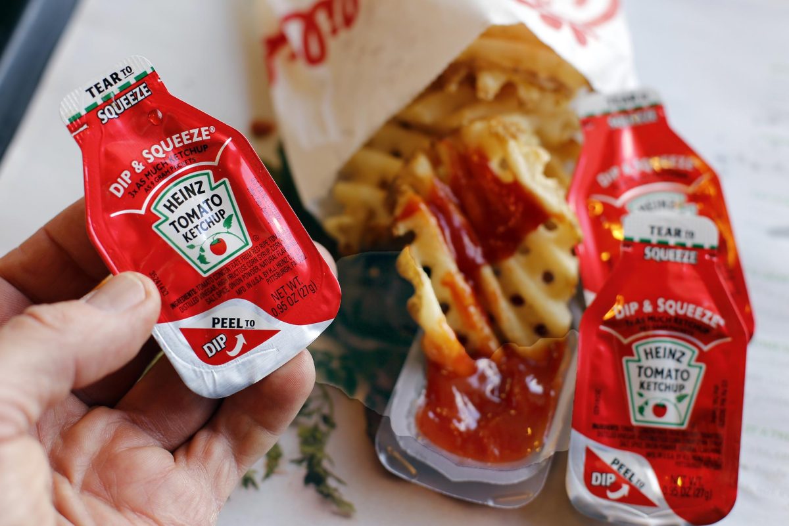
**Question:** What's the camera's distance to the ketchup packet foil lid near (197,229) in cm?
**Answer:** 26.8 cm

**Question:** What distance is the surface at (219,274) from the camera at in cm?
**Answer:** 26.9 cm

**Question:** If I'm looking through this camera, how far away is the surface at (563,108) in cm?
**Answer:** 35.2 cm

**Question:** please estimate depth for the surface at (578,419)
Give it in cm.
**Answer:** 30.1 cm

**Question:** What's the range from the camera to the surface at (96,193) in cm?
**Answer:** 26.3 cm

**Question:** Next, the distance between the surface at (219,274) and the ketchup packet foil lid near (197,229). Give it in cm.
**Answer:** 1.3 cm

**Question:** What distance separates the surface at (563,108) from the surface at (578,419) in cm?
**Answer:** 11.1 cm

